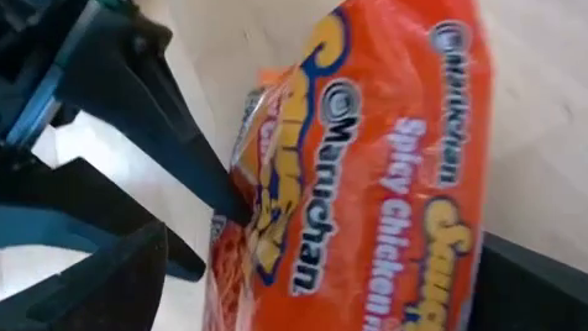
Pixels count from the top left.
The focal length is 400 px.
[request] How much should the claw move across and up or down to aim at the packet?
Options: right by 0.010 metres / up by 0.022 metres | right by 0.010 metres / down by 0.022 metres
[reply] right by 0.010 metres / up by 0.022 metres
